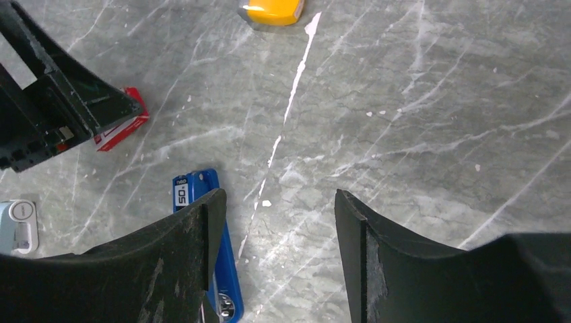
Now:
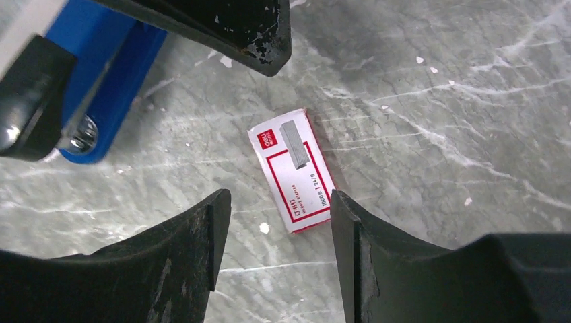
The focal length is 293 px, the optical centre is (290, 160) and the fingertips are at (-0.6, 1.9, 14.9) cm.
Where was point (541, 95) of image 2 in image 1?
[459, 71]
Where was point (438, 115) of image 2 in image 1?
[409, 134]
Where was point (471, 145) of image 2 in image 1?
[445, 134]
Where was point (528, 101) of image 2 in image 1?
[455, 81]
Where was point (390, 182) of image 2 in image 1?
[417, 195]
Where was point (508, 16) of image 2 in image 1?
[396, 49]
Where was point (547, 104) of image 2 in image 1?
[468, 73]
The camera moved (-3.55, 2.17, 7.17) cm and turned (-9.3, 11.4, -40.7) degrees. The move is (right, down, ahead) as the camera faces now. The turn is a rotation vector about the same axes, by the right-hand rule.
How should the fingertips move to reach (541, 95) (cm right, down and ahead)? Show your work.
Match in image 1: (459, 71)
Lens distortion: small
Without the rotation = (459, 71) rotated by (9.3, -11.4, 40.7) degrees = (426, 139)
Disparity in x = 426 − 541 = -115 px
Pixels from centre = 426 − 290 = 136 px
Depth = (focal length × move right − pixels from centre × move ahead) ÷ disparity = (293 × (-3.55) − 136 × 7.17) ÷ (-115) = (-1040.15 − 975.12) ÷ (-115) = -2015.27 ÷ (-115) = 17.5 cm
Right of the camera ≈ 15.2 cm
Down from the camera ≈ -4.0 cm
From the fingertips = (right, down, depth) − fingertips = (15.2, -4.0, 17.5) − (-0.6, 1.9, 14.9) = (15.8, -5.9, 2.6) cm
If I closed now, would that point be between the fingertips? no
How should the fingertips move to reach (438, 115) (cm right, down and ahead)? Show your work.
Match in image 1: (409, 134)
Lens distortion: small
Without the rotation = (409, 134) rotated by (9.3, -11.4, 40.7) degrees = (355, 153)
Disparity in x = 355 − 438 = -83 px
Pixels from centre = 355 − 290 = 65 px
Depth = (focal length × move right − pixels from centre × move ahead) ÷ disparity = (293 × (-3.55) − 65 × 7.17) ÷ (-83) = (-1040.15 − 466.05) ÷ (-83) = -1506.2 ÷ (-83) = 18.1 cm
Right of the camera = (x − centre x) × depth ÷ focal length = (438 − 290) × 18.1 ÷ 293 = 9.1 cm
Down from the camera = (y − centre y) × depth ÷ focal length = (115 − 160) × 18.1 ÷ 293 = -2.8 cm
From the fingertips = (right, down, depth) − fingertips = (9.1, -2.8, 18.1) − (-0.6, 1.9, 14.9) = (9.7, -4.7, 3.2) cm
If I closed now, would that point be between the fingertips? no
